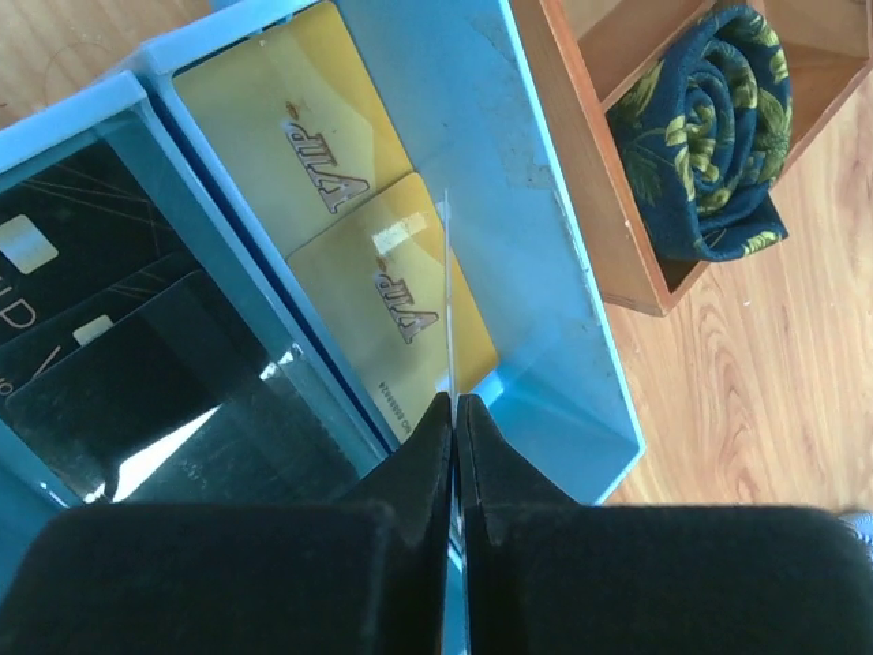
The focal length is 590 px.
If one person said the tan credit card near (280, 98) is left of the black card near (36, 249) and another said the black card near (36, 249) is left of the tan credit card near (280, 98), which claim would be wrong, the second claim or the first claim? the first claim
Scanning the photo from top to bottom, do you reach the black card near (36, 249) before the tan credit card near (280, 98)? no
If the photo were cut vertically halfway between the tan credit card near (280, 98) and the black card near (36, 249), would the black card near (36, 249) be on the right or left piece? left
